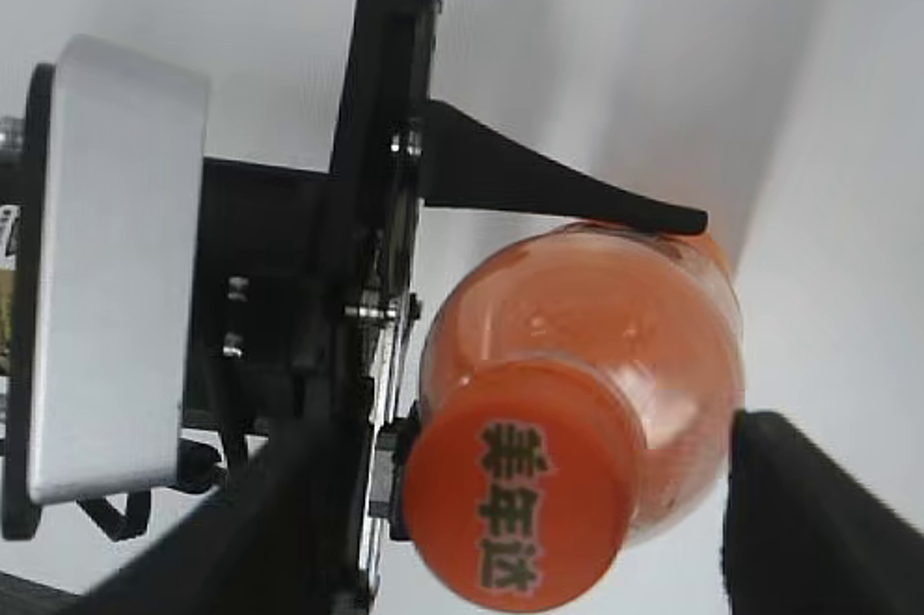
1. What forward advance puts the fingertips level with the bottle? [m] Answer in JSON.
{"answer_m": 0.011}
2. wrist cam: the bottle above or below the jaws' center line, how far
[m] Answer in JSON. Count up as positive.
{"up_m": 0.012}
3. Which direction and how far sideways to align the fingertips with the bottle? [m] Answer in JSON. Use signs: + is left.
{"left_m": -0.007}
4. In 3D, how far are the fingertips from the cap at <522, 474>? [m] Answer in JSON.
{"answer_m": 0.008}
